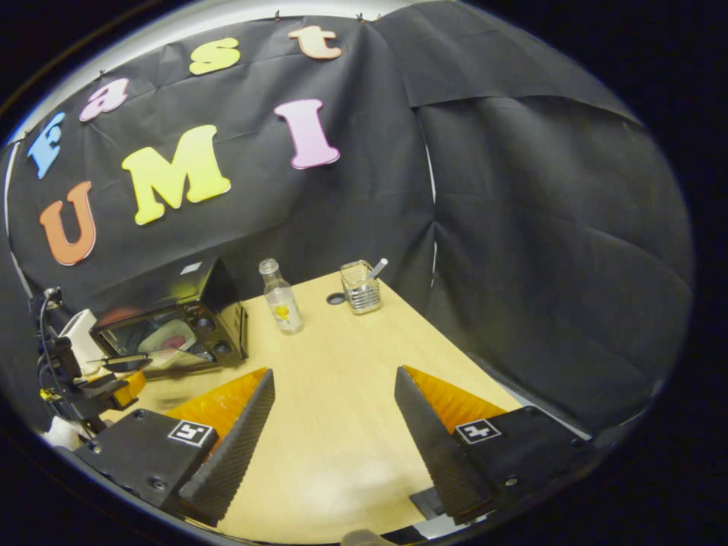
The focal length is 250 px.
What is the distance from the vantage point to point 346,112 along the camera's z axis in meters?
0.65

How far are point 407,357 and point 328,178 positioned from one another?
636 mm

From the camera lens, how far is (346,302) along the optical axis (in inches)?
24.24

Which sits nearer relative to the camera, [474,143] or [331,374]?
[331,374]

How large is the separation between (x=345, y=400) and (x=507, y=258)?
26.93 inches

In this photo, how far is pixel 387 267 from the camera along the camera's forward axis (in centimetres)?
93.8

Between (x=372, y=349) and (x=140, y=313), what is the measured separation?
18.89 inches

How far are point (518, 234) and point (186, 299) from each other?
2.876ft

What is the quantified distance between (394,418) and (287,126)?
88.5 cm

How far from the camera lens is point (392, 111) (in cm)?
69.0

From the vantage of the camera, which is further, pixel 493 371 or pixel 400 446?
pixel 493 371

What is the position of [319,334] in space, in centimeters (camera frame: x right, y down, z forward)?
(-9.7, 15.5, 51.5)

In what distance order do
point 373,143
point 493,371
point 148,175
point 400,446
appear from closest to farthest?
point 400,446 < point 148,175 < point 373,143 < point 493,371

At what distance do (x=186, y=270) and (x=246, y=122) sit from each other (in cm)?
55.1

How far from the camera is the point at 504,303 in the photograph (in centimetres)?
76.4

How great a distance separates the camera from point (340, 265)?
2.803ft

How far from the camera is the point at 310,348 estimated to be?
1.551ft

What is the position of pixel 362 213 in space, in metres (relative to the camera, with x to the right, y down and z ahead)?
(0.000, -0.234, 0.812)

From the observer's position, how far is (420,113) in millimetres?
695

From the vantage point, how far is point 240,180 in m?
0.62

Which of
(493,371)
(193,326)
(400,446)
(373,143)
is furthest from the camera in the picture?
(493,371)

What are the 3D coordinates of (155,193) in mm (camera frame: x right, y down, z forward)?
(-630, -292, 493)

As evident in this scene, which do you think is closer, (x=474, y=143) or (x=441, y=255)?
(x=474, y=143)
